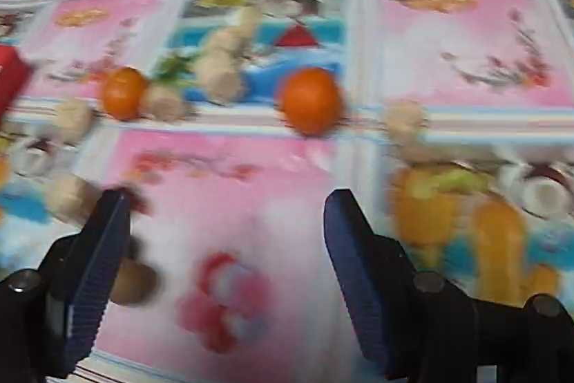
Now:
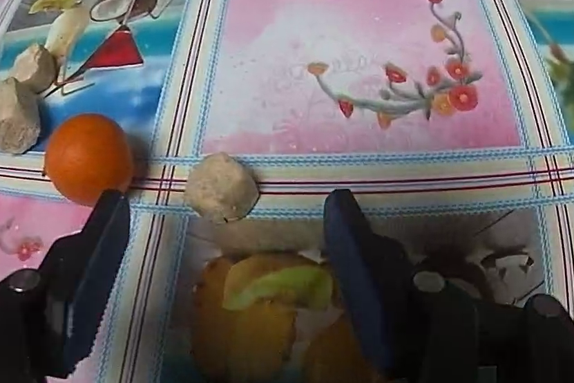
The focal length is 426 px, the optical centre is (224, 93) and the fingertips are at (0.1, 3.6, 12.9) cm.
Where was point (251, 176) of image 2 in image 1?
[424, 117]
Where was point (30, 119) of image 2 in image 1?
[238, 79]
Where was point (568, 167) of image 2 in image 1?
out of view
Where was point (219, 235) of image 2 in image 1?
[404, 154]
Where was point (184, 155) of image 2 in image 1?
[369, 105]
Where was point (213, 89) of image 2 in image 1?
[381, 66]
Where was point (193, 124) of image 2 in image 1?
[371, 87]
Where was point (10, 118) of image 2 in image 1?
[225, 75]
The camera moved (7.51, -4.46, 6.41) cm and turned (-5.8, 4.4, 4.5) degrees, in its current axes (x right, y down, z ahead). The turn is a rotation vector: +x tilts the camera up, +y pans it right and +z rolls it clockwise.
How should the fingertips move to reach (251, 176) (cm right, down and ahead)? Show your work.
Same point in image 1: (424, 117)
Lens distortion: too large to triangulate
Depth: about 13.7 cm
Right of the camera = (x - centre x) * depth / focal length = (251 - 224) * 13.7 / 426 = 0.9 cm
Down from the camera = (y - centre y) * depth / focal length = (176 - 93) * 13.7 / 426 = 2.7 cm
Offset = (right, down, depth) - fingertips = (0.9, 2.7, 13.7) - (0.1, 3.6, 12.9) = (0.8, -0.9, 0.8) cm
Between the fingers? maybe
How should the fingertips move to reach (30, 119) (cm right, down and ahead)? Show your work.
Same point in image 1: (238, 79)
Lens distortion: too large to triangulate
Depth: about 17.3 cm
Right of the camera: about -8.5 cm
Down from the camera: about 1.2 cm
Offset = (right, down, depth) - fingertips = (-8.5, 1.2, 17.3) - (0.1, 3.6, 12.9) = (-8.6, -2.4, 4.4) cm
Between the fingers? no
